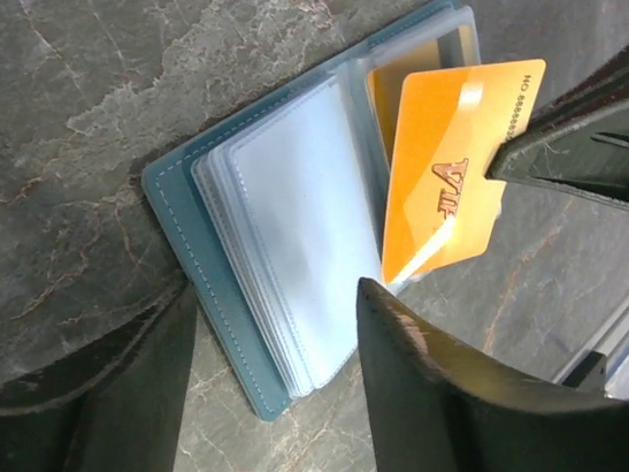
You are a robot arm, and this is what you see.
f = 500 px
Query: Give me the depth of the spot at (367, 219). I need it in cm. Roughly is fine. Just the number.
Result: 18
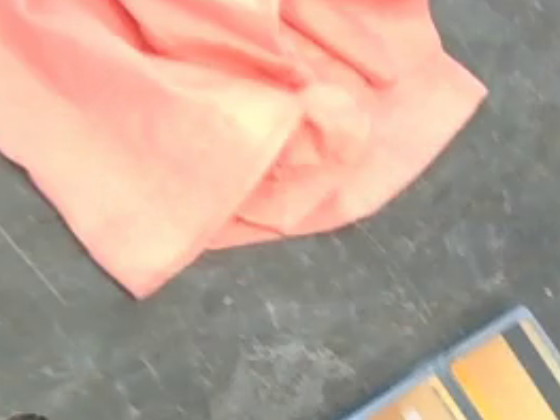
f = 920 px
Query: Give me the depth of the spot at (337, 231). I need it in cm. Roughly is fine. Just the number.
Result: 43
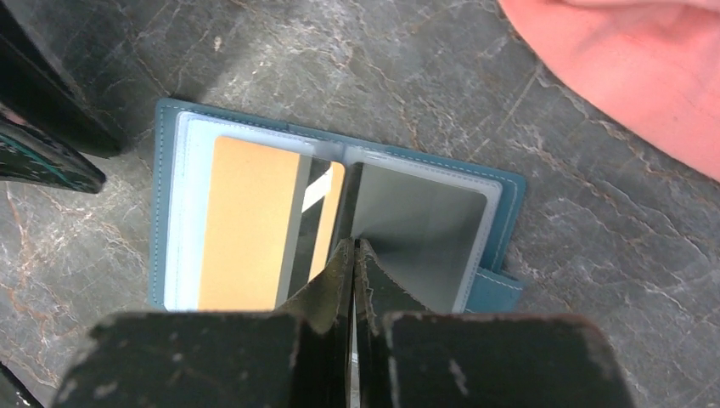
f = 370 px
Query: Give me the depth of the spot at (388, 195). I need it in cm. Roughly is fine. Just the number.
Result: 15
